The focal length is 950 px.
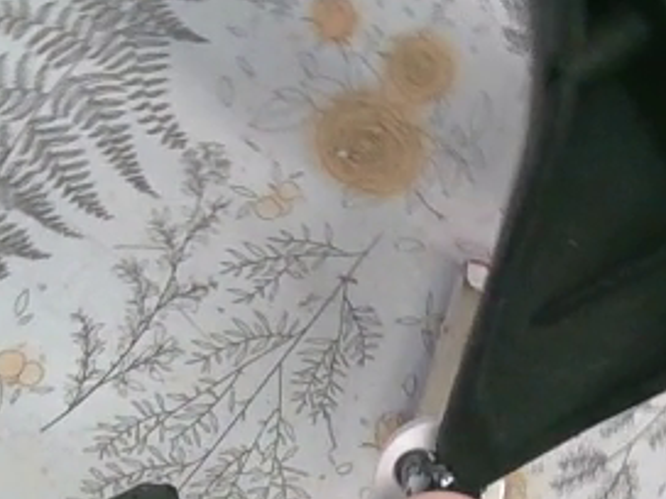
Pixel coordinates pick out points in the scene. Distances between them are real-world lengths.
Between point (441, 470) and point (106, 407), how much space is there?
6.92 inches

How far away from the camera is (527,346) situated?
183mm

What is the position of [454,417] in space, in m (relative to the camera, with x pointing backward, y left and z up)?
(-0.186, -0.024, -0.033)

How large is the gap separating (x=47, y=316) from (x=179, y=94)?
98 millimetres

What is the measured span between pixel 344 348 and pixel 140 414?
7.4 centimetres

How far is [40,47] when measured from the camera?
0.38 meters

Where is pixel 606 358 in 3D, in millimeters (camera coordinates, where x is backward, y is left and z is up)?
(-181, -53, -21)

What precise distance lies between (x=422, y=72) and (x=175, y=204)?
0.11 meters

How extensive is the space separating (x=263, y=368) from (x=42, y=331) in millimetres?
75

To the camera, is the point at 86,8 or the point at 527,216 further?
the point at 86,8

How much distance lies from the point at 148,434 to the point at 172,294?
51 mm

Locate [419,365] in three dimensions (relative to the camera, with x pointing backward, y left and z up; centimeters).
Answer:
(-35.1, -3.2, -4.3)

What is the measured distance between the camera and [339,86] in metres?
0.39

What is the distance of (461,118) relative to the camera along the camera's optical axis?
0.39m

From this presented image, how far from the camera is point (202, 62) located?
38.5cm

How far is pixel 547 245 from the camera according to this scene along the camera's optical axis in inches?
7.11

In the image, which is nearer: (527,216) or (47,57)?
(527,216)

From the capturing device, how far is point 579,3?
0.554ft

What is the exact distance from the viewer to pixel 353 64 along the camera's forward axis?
1.292ft

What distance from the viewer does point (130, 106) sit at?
375mm
